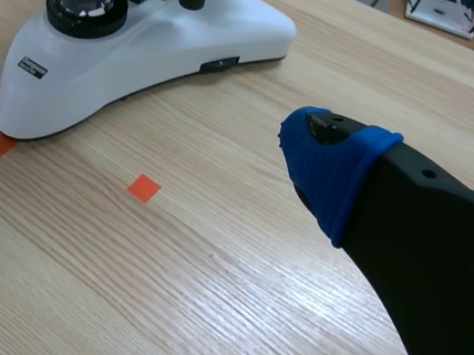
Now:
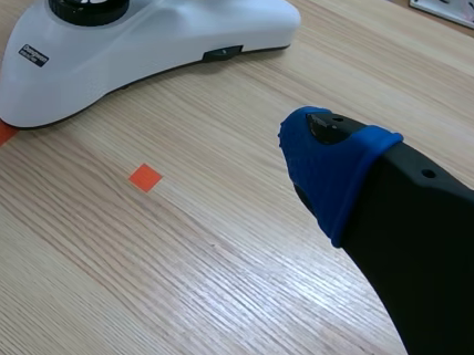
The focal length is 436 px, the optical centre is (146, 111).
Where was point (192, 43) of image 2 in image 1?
[189, 55]
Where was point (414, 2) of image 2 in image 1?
[410, 13]
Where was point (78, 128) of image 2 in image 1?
[76, 140]
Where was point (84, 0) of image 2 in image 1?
[82, 13]
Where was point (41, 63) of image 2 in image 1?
[40, 75]
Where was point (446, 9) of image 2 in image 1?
[442, 20]
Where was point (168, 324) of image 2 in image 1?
[167, 335]
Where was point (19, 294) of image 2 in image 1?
[18, 306]
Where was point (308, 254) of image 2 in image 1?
[306, 264]
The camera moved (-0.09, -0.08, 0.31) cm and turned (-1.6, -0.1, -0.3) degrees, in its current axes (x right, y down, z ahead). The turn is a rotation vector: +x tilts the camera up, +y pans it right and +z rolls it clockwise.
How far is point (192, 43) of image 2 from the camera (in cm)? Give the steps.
In image 1: (189, 55)
Lens distortion: small
With the camera's turn undone = (189, 55) rotated by (1.6, 0.1, 0.3) degrees = (190, 43)
Disparity in x = 190 - 192 = -2 px, too small to triangulate
Depth by eye ~ 38.7 cm
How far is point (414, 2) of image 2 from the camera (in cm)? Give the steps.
In image 1: (410, 13)
Lens distortion: small
With the camera's turn undone = (410, 13) rotated by (1.6, 0.1, 0.3) degrees = (413, 1)
Disparity in x = 413 - 414 = -1 px, too small to triangulate
Depth by eye ~ 107.8 cm
